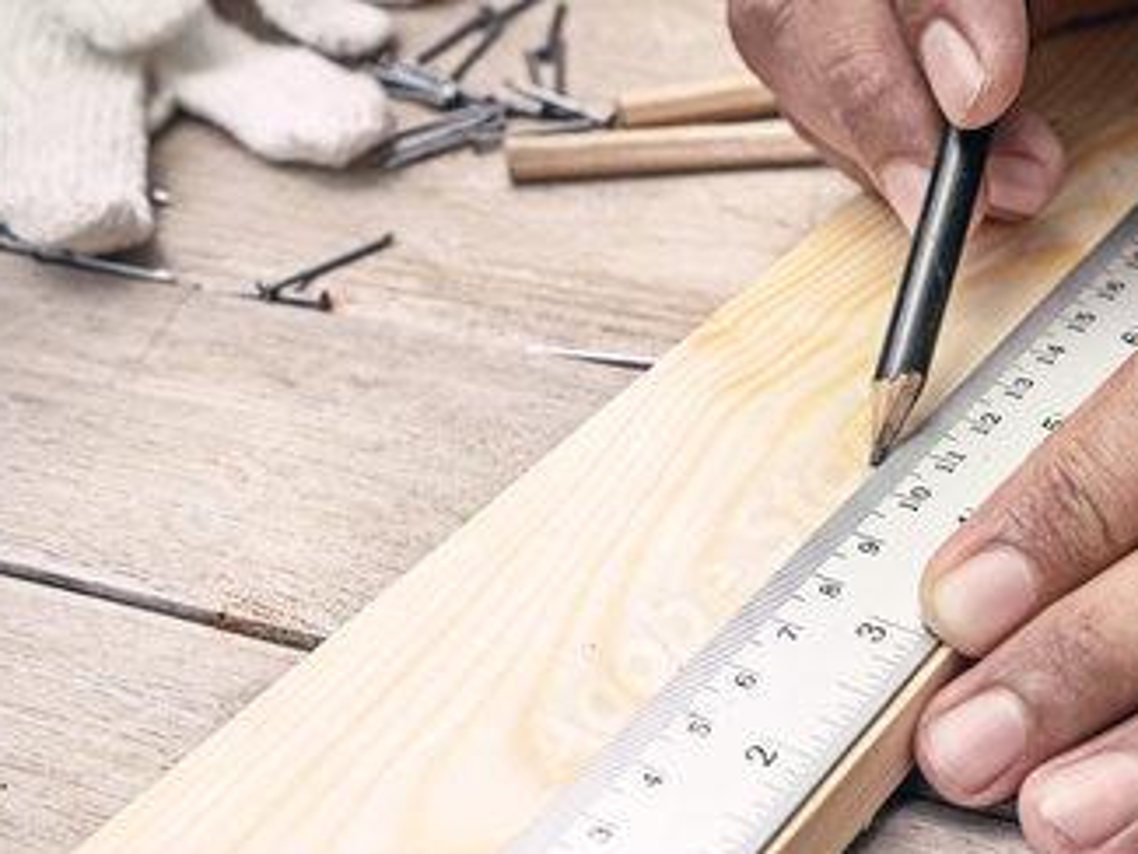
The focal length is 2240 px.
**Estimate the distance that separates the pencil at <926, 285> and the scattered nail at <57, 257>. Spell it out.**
Sixteen centimetres

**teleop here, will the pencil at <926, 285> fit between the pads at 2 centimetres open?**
Yep

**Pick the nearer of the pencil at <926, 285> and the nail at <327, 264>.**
The pencil

